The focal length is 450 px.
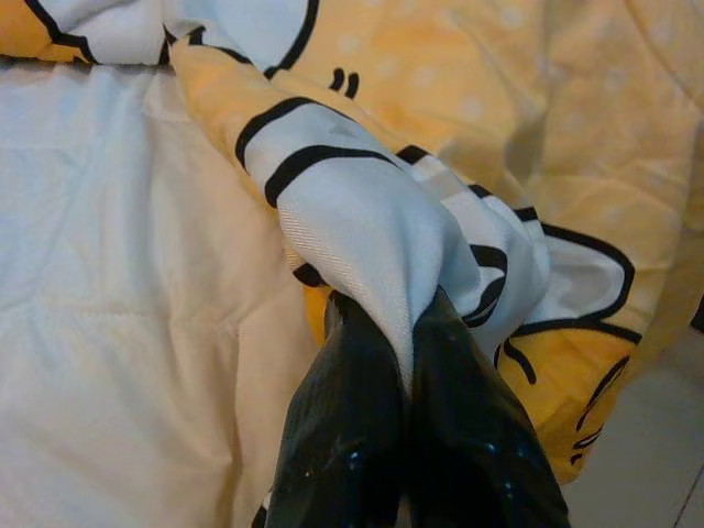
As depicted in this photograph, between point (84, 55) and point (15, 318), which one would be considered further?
point (84, 55)

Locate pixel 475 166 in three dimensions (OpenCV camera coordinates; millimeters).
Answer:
(51, -43, 195)

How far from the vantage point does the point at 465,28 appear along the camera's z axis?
0.20 m

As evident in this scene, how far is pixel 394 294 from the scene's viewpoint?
0.07m

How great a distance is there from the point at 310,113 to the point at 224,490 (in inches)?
4.96

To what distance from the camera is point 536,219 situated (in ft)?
0.71

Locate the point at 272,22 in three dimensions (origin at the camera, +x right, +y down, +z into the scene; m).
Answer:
(-0.040, -0.115, 0.211)

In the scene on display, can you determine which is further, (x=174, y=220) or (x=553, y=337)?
(x=553, y=337)

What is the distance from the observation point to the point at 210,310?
0.16 m

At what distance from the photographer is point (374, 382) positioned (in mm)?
61

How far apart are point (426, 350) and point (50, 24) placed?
0.993 feet

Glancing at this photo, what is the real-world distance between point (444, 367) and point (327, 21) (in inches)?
7.73

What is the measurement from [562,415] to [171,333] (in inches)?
8.22

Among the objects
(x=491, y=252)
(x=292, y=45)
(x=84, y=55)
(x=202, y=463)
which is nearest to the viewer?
(x=491, y=252)

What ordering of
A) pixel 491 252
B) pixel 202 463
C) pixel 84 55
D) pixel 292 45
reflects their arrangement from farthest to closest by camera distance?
pixel 84 55 → pixel 292 45 → pixel 202 463 → pixel 491 252

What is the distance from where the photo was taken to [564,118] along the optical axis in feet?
0.72

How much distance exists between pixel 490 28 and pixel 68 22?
9.07 inches

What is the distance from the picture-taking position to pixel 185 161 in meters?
0.19

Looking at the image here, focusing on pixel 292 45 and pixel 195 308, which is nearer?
pixel 195 308

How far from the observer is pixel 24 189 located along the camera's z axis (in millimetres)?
206

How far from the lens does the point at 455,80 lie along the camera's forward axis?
195 mm

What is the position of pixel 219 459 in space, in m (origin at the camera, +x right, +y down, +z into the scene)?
(-0.047, 0.066, 0.154)

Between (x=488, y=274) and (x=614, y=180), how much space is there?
0.16m
